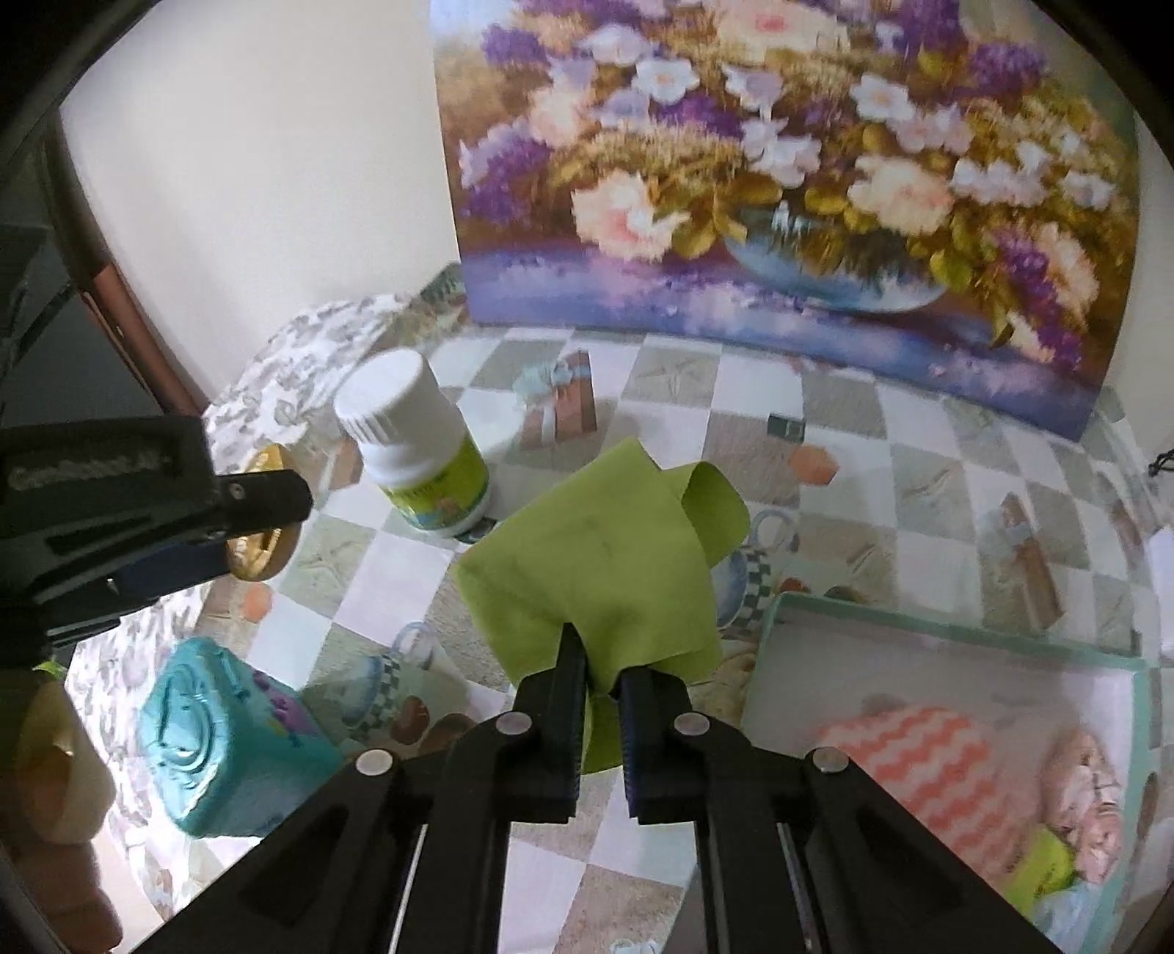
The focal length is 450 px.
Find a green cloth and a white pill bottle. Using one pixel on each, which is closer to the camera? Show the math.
Green cloth: pixel (613, 555), depth ≈ 12.2 cm
White pill bottle: pixel (413, 439), depth ≈ 19.7 cm
Comparison: 12.2 < 19.7
Answer: green cloth
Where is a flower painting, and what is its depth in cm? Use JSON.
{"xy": [890, 187], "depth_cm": 19.2}
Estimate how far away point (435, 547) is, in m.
0.258
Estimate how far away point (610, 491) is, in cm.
13.6
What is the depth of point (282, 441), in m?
0.347
